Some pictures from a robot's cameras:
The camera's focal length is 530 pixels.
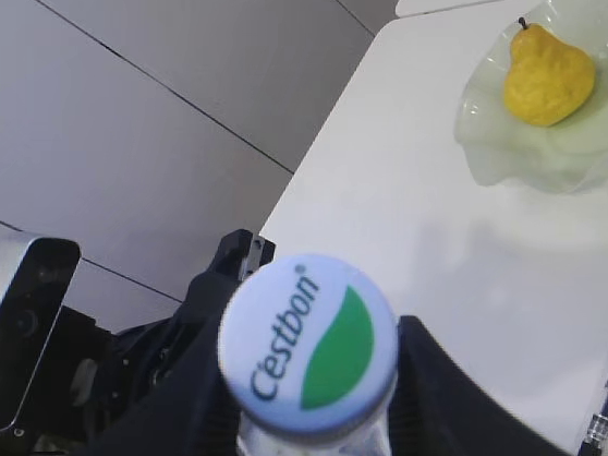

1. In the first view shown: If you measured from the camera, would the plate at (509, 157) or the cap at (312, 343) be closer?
the cap
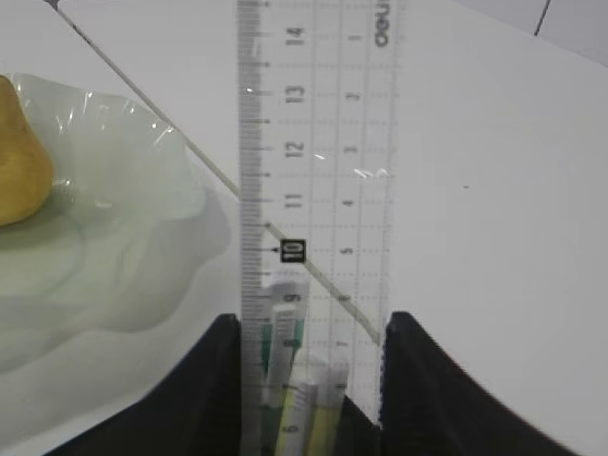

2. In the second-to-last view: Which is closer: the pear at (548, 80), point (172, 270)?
the pear at (548, 80)
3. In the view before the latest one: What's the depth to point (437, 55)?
approximately 27.3 inches
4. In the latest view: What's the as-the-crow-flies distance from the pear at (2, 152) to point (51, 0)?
approximately 39.8 inches
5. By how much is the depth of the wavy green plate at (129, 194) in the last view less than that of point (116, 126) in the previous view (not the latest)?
32.7 inches
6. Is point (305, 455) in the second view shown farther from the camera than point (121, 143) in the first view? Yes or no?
no
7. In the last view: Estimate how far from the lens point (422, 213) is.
approximately 15.7 inches
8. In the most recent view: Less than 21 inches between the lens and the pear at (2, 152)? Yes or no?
yes
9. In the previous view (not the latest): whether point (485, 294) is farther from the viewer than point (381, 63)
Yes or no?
no
